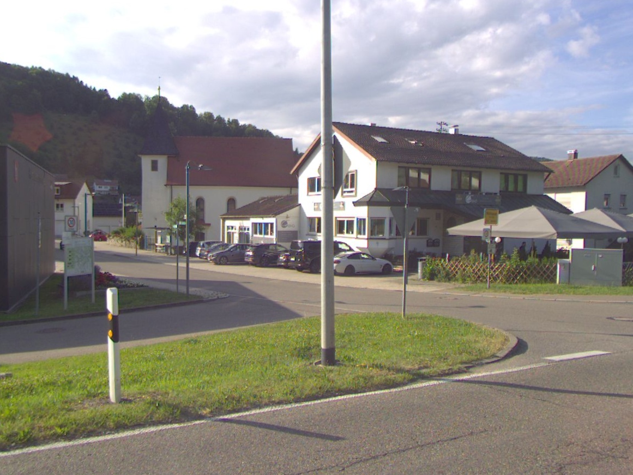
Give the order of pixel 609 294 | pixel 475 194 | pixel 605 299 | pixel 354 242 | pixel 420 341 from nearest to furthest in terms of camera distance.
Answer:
pixel 420 341, pixel 605 299, pixel 609 294, pixel 354 242, pixel 475 194

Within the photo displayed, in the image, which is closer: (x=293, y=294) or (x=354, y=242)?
(x=293, y=294)

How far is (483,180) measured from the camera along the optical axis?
41.3 meters

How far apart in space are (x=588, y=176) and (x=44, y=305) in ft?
158

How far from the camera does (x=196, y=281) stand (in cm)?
2515

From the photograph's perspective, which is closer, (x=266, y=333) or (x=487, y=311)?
(x=266, y=333)

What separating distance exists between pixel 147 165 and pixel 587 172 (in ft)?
158

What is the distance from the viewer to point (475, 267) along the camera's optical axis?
2736cm

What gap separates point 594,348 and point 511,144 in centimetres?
4105

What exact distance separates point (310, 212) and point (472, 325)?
3268 centimetres

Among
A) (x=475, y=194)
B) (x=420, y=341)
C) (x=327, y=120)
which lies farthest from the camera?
(x=475, y=194)

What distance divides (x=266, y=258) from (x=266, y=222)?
6.26 m

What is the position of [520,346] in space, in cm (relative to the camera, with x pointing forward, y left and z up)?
(899, -317, -165)

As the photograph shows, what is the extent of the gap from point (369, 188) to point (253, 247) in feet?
30.2

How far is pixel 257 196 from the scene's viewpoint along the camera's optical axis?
5555 centimetres

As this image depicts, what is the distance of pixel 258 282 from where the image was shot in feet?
81.0

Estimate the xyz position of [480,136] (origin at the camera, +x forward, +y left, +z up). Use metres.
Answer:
(47.40, -13.43, 8.11)

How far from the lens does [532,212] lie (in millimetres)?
28397

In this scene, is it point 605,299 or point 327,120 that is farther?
point 605,299

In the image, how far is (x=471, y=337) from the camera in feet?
30.5

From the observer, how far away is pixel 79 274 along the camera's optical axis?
67.5 feet

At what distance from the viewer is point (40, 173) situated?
26280 mm

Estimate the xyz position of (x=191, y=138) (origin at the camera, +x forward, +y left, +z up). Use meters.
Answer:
(69.38, 16.52, 12.51)
